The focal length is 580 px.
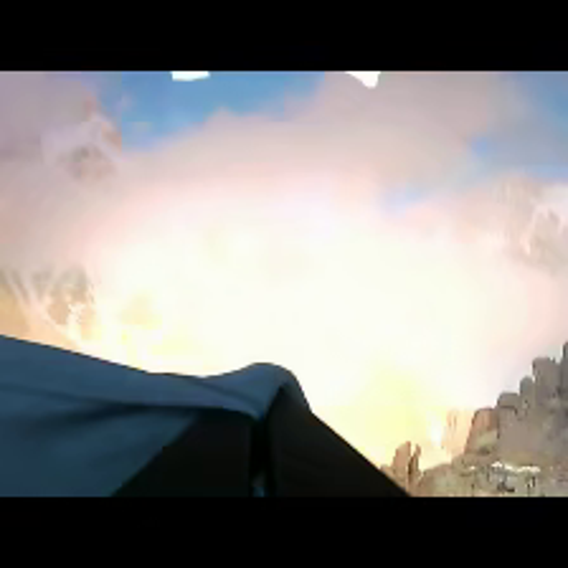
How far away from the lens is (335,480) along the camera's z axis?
104mm

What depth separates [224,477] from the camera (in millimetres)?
108

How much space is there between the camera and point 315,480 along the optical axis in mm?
105

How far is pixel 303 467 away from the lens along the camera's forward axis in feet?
0.362

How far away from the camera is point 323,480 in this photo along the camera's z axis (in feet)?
0.343
